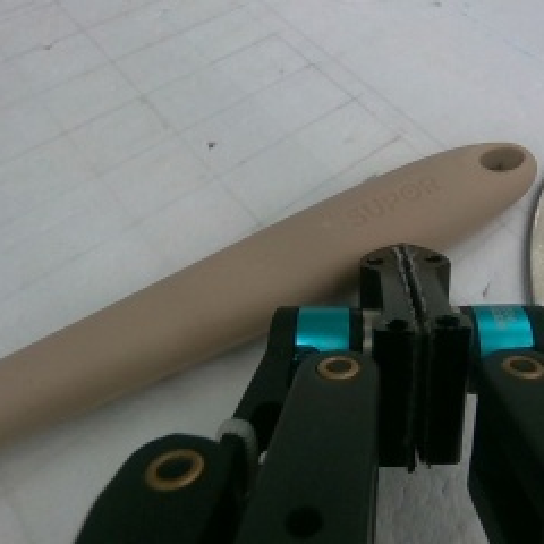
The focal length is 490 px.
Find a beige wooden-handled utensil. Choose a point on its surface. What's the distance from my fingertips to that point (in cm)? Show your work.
Where the fingertips would meet: at (387, 300), depth ≈ 11.2 cm
Beige wooden-handled utensil: at (202, 311), depth ≈ 8.4 cm
Ahead = object depth − fingertip depth = 8.4 − 11.2 = -2.8 cm
Right of the fingertips ≈ -3.4 cm
Down from the fingertips ≈ 0.0 cm
Total distance = √(ahead² + right² + down²) = √((-2.8)² + (-3.4)² + 0.0²) = 4.4 cm
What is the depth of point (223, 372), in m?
0.10
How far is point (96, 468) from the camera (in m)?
0.09
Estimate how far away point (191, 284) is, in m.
0.09
